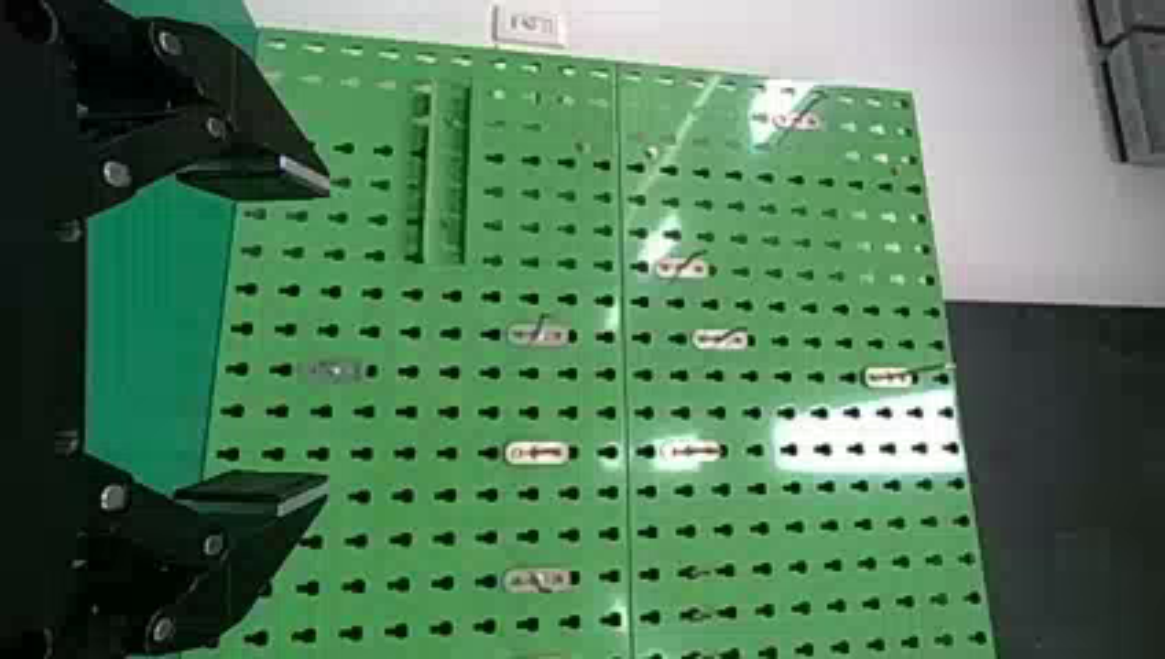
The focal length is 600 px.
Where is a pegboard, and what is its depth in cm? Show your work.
Position in the image: (556, 336)
Edge pixels: (223, 344), (943, 344)
Size in the image = 943 − 223 = 720 px
Physical size ≈ 108.5 cm
Depth = focal length × physical size ÷ size in the image = 600 × 108.5 ÷ 720 = 90.4 cm
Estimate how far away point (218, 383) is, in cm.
78.0
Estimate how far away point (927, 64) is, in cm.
126.3
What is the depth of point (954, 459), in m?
0.92
